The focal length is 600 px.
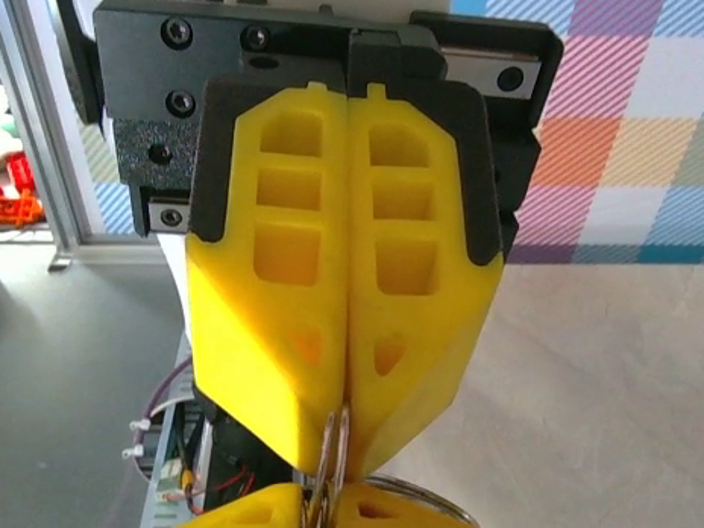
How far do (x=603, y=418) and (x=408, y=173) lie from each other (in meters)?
0.531

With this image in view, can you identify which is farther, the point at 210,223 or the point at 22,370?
the point at 22,370

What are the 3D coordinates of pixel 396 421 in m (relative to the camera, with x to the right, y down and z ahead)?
(0.006, 0.022, 0.085)

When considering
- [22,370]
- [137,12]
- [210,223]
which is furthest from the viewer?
[22,370]

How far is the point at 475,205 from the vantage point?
0.100 meters

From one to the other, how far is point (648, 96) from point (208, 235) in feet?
2.310

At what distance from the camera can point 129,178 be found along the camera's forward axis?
0.142 metres

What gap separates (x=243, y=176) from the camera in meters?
0.096

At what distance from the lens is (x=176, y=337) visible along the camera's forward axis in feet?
2.002

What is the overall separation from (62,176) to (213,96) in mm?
655

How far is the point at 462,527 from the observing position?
0.074 metres

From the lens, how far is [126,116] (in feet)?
0.428

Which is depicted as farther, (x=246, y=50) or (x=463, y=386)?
(x=463, y=386)

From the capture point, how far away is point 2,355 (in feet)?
1.880

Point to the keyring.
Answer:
[325,478]

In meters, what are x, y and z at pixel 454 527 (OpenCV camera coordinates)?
(0.013, 0.033, 0.074)

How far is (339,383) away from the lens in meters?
0.082

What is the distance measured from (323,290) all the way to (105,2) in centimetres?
8.2
